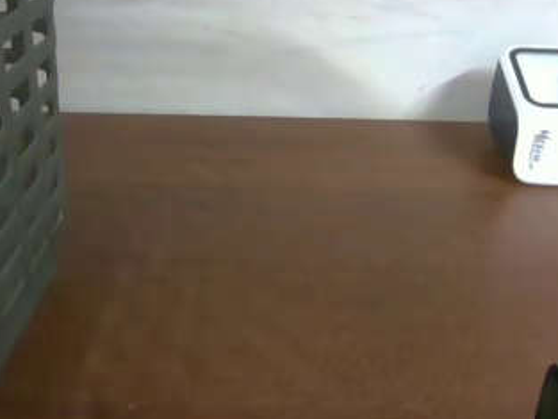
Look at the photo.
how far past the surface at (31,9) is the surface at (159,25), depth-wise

Just about 12.4 inches.

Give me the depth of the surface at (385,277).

It's 15.8 inches away.

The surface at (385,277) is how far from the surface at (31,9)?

10.7 inches

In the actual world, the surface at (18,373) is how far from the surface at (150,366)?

It comes to 2.9 inches.

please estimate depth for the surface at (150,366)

Close to 12.9 inches.

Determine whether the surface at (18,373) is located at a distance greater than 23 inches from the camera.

no

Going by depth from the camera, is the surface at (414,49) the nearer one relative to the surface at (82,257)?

no

